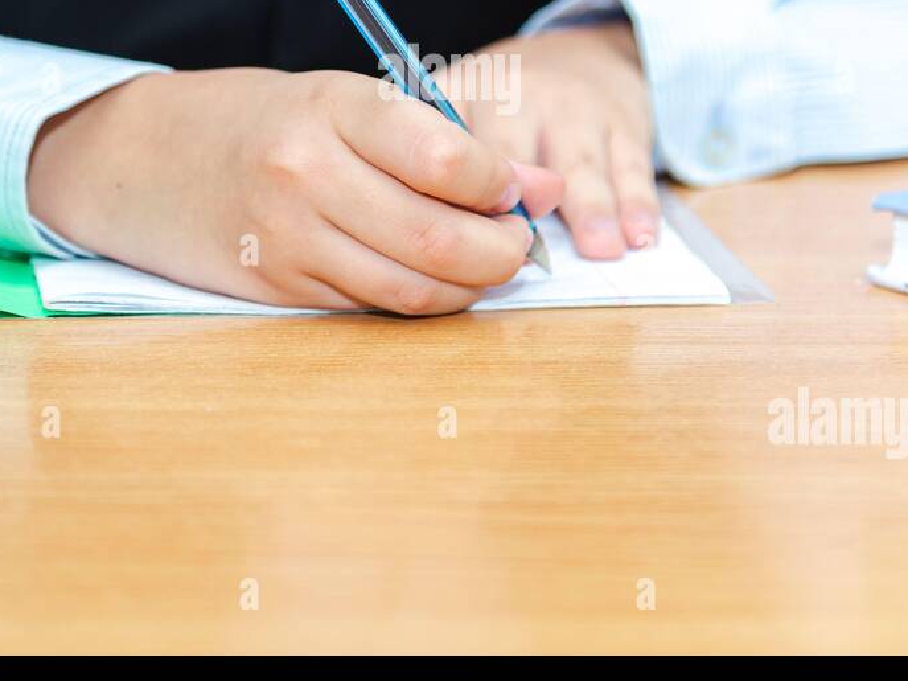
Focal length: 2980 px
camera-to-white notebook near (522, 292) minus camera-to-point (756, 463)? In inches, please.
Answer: 4.2 inches
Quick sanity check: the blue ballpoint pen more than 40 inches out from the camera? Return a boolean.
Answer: false
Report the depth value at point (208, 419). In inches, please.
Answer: 27.6 inches
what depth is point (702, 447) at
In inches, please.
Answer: 27.2 inches
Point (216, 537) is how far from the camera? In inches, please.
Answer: 25.4 inches
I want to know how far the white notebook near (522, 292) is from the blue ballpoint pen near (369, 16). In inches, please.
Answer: 3.3 inches
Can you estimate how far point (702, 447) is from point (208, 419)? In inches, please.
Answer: 4.6 inches
